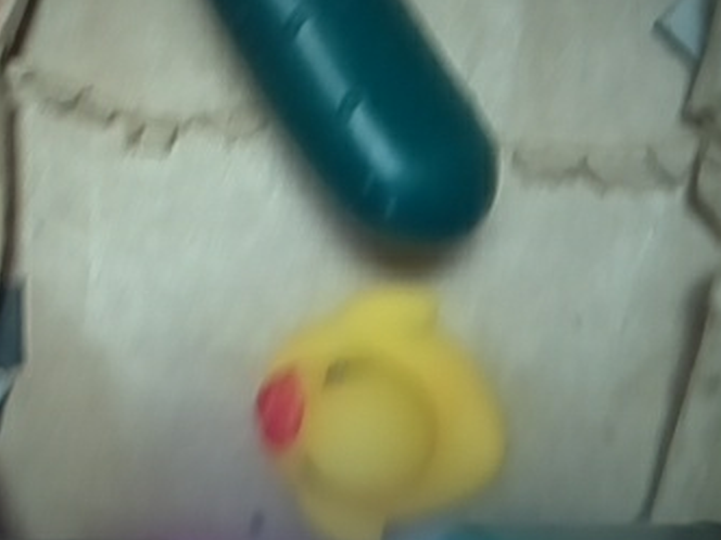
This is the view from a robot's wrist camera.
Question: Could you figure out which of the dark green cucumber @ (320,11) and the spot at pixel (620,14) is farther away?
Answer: The spot at pixel (620,14).

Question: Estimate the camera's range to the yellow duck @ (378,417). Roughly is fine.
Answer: Approximately 9 cm.

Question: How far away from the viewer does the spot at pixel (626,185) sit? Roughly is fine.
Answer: Approximately 11 cm.

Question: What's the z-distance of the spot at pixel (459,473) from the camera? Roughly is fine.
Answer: Approximately 9 cm.

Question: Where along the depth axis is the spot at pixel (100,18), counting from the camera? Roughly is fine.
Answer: Approximately 11 cm.

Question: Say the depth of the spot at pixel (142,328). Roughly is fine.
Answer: Approximately 11 cm.

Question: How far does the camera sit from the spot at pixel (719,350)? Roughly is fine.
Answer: Approximately 11 cm.

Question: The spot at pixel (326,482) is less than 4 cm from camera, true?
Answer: Nope.

